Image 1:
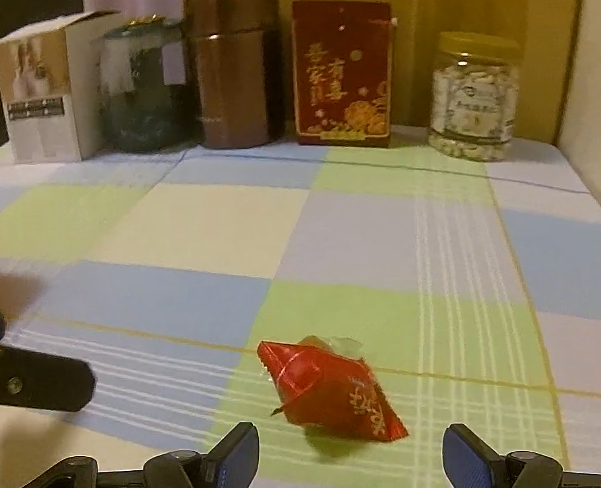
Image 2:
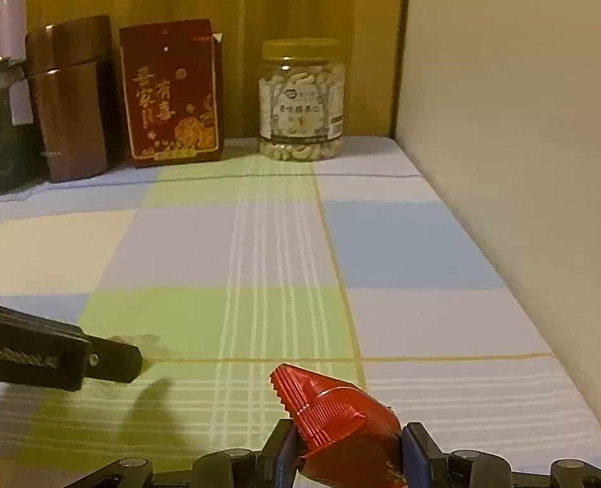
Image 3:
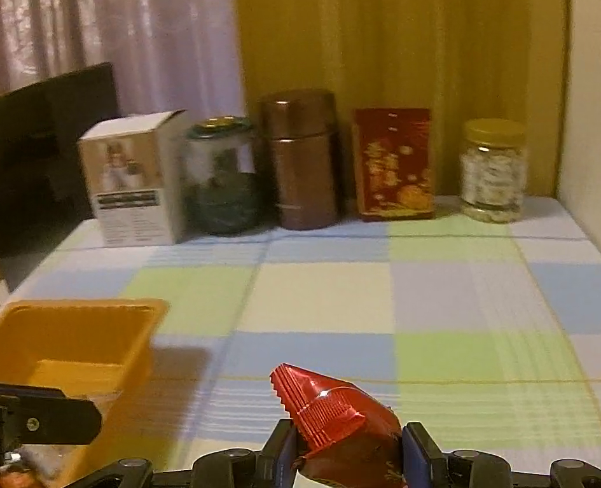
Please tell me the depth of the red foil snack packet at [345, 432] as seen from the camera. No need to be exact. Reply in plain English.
Somewhere near 119 millimeters.

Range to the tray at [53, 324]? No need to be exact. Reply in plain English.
Maybe 464 millimeters.

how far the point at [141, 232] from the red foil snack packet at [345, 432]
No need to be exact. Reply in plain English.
Estimated: 644 millimeters.

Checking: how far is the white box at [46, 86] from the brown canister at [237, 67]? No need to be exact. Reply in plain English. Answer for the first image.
The distance is about 250 millimeters.

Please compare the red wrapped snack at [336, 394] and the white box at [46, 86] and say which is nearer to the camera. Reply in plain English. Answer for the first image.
It's the red wrapped snack.

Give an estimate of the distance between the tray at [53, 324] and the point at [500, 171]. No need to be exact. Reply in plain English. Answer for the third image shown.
About 599 millimeters, straight-line.

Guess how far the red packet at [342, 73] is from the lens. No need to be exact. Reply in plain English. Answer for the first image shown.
About 498 millimeters from the camera.

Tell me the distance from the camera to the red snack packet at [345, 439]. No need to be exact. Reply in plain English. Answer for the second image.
I'd estimate 118 millimeters.

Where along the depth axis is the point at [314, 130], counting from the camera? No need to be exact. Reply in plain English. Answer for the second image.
527 millimeters from the camera.

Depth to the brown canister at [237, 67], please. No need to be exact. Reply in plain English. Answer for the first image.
512 millimeters from the camera.

